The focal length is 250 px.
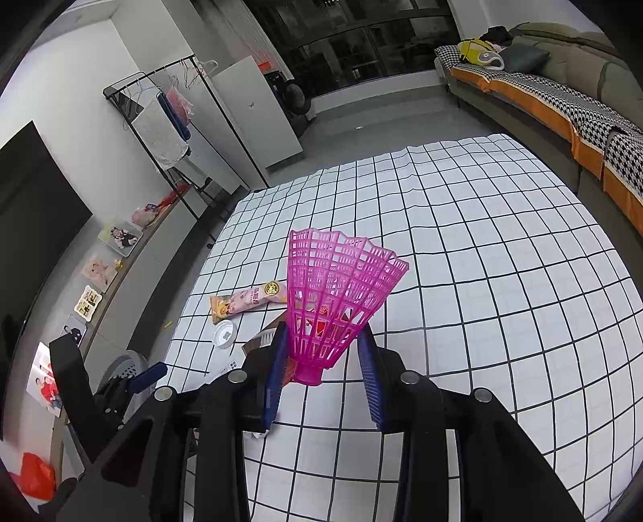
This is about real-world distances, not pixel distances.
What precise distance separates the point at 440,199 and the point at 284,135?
1693 millimetres

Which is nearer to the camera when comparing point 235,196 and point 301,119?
point 235,196

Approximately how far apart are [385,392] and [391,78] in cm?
329.2

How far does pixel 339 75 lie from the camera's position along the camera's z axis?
2407 millimetres

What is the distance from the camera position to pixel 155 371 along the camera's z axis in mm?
218

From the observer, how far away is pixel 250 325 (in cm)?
31.3

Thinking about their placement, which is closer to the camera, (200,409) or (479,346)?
(200,409)

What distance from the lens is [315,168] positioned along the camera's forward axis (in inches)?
65.53

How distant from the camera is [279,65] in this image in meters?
2.17

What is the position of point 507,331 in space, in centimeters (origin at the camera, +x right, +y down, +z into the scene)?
(17.1, 5.3, 17.8)

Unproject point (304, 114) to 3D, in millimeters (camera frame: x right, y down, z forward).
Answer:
(-221, -1931, 2527)

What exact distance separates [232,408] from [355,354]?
0.601 ft

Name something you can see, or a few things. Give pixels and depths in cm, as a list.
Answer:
- pink plastic shuttlecock (335, 292): 10.1 cm

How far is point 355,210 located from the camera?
382 mm

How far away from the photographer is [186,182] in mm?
1363

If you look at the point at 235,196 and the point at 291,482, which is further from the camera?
the point at 235,196

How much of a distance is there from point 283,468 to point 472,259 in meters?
0.29

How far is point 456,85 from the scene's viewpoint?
1322 millimetres
